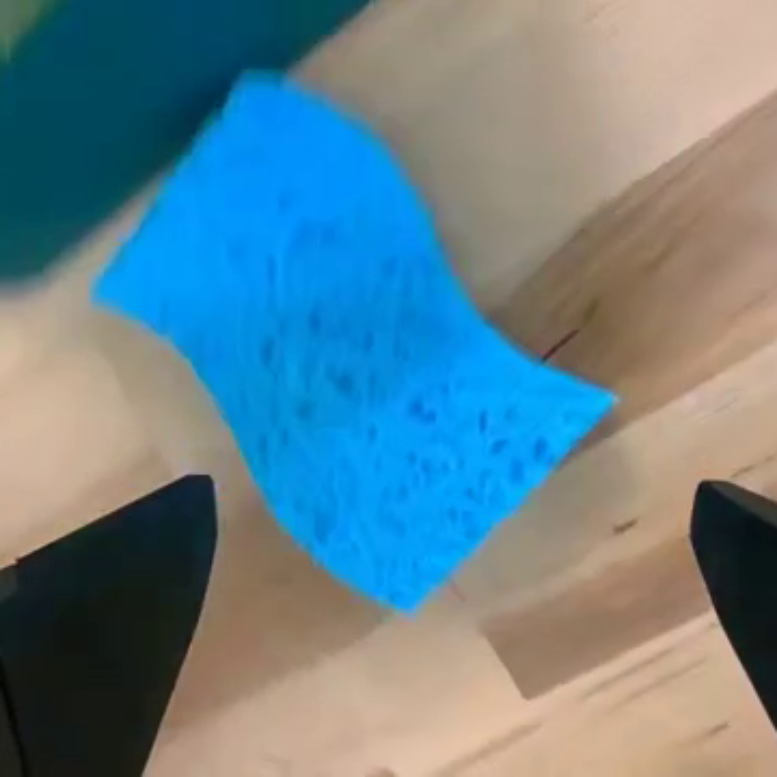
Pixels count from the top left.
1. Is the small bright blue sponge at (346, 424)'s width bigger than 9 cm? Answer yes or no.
No
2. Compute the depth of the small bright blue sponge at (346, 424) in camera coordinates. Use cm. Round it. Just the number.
15
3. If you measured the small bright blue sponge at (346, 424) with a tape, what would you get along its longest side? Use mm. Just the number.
106
